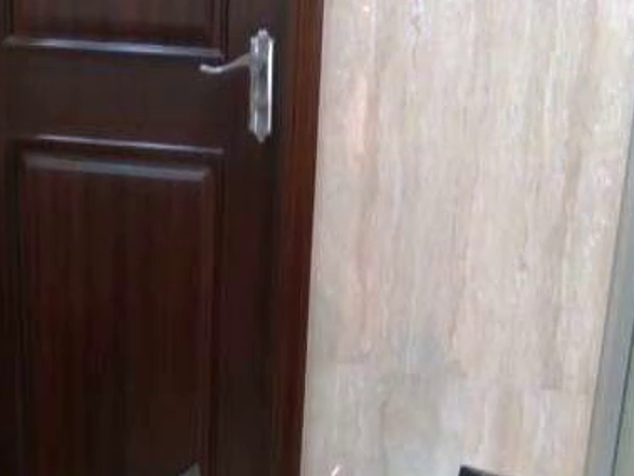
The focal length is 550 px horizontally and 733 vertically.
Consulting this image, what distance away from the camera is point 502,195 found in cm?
88.9

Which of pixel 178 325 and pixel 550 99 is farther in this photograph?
pixel 178 325

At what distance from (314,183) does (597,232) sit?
1.493 feet

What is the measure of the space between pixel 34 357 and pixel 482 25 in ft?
3.175

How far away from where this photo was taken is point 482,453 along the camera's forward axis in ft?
3.016

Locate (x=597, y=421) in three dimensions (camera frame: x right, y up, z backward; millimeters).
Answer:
(466, -230, -897)

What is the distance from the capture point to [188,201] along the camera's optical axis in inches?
40.96

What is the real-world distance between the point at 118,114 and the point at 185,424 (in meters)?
0.473

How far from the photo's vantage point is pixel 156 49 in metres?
1.023

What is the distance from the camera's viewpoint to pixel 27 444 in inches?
43.83

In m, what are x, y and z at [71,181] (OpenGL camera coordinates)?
(-0.478, 0.080, -1.056)

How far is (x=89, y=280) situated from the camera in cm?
107.0

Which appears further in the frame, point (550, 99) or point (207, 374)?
point (207, 374)

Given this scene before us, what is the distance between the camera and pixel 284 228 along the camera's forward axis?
914mm

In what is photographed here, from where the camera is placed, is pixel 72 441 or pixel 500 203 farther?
pixel 72 441

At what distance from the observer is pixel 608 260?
2.897 feet

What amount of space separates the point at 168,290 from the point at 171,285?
11 millimetres

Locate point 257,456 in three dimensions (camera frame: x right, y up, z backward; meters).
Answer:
(-0.120, -0.332, -1.070)

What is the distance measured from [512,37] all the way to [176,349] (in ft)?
2.396

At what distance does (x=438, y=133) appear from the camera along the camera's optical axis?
35.14 inches

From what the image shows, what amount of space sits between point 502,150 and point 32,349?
0.945 meters
